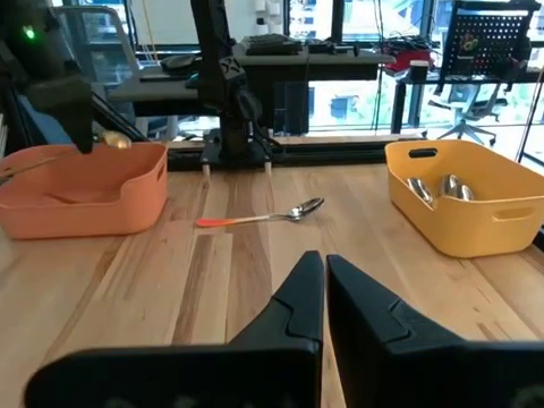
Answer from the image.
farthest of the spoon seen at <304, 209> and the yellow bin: The spoon
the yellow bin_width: 21.2 cm
